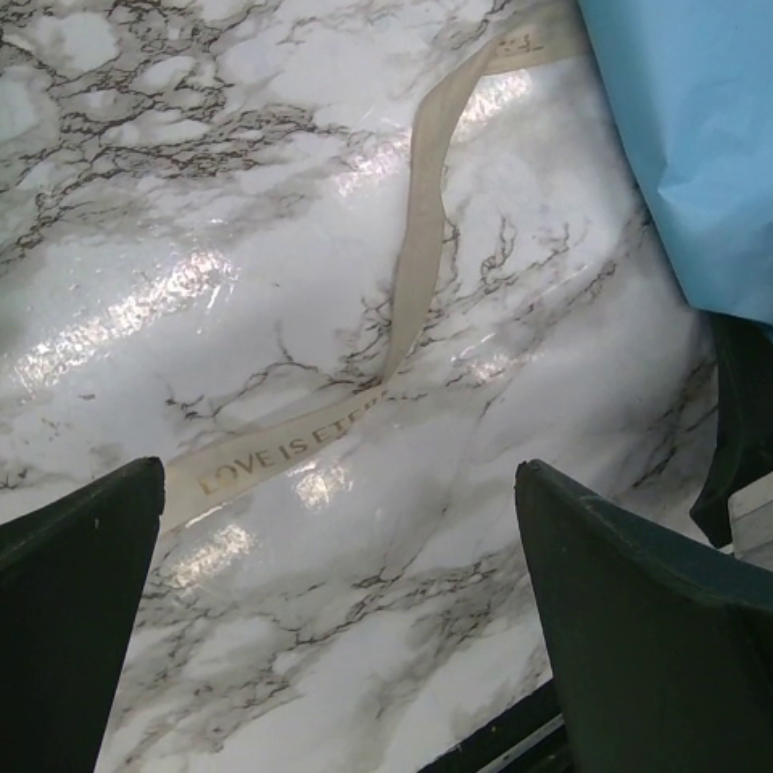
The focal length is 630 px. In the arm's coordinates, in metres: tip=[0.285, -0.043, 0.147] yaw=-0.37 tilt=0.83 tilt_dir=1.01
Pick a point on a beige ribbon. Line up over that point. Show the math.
Beige ribbon: at (221, 471)
Spot straight below the gripper: (287, 417)
Error right in the image ≈ -0.029 m
Error up in the image ≈ -0.023 m
Image right, in the arm's axes = (cos(yaw), sin(yaw)) = (cos(-0.37), sin(-0.37)) = (0.932, -0.362)
Image up, in the arm's axes = (-sin(yaw), cos(yaw)) = (0.362, 0.932)
Move = error right × image right + error up × image up = -0.029 × (0.932, -0.362) + (-0.023) × (0.362, 0.932) = (-0.035, -0.011) m
New position = tip + move = (0.285, -0.043) + (-0.035, -0.011) = (0.250, -0.054) m
Distance to move = √((-0.035)² + (-0.011)²) = 0.037 m
Lined up to begin with (within 0.02 m)? 0.037 ≥ 0.02, so no
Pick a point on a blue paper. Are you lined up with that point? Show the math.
Blue paper: at (743, 97)
Spot straight below the gripper: (287, 417)
Error right in the image ≈ 0.190 m
Error up in the image ≈ 0.137 m
Image right, in the arm's axes = (cos(yaw), sin(yaw)) = (cos(-0.37), sin(-0.37)) = (0.932, -0.362)
Image up, in the arm's axes = (-sin(yaw), cos(yaw)) = (0.362, 0.932)
Move = error right × image right + error up × image up = 0.190 × (0.932, -0.362) + 0.137 × (0.362, 0.932) = (0.227, 0.059) m
New position = tip + move = (0.285, -0.043) + (0.227, 0.059) = (0.512, 0.016) m
Distance to move = √(0.227² + 0.059²) = 0.235 m
Lined up (within 0.02 m)? 0.235 ≥ 0.02, so no
